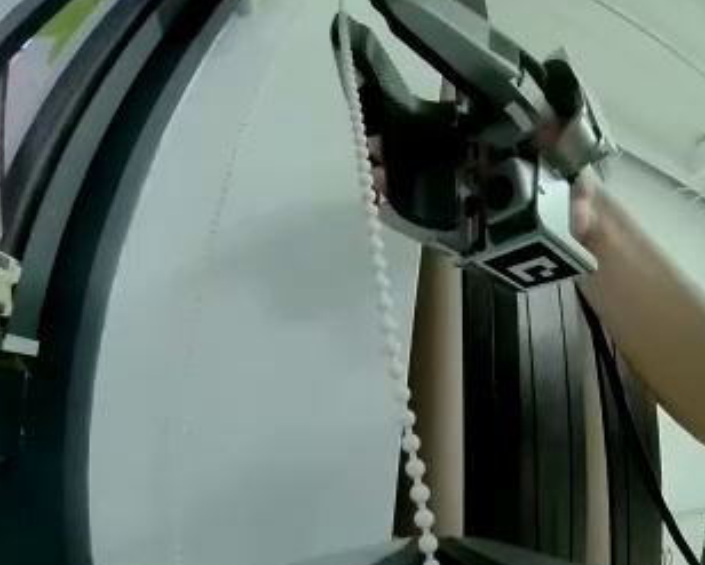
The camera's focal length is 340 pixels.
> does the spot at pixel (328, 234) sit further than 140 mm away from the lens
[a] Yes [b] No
a
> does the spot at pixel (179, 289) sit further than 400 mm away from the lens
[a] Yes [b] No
b
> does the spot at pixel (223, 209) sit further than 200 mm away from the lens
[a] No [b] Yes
b
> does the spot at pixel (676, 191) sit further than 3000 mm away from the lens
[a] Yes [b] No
b
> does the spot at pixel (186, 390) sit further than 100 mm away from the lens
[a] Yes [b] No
a
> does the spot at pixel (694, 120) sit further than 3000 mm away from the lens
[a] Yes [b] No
b
